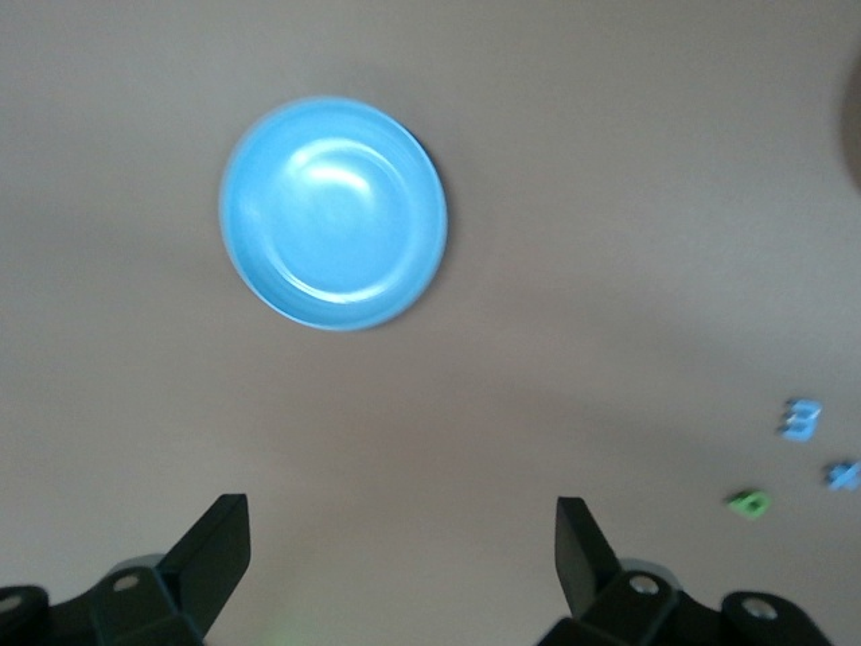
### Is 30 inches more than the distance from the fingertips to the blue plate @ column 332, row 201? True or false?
true

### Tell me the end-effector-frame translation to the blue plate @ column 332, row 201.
left 3.3 inches, then up 5.9 inches, then forward 12.9 inches

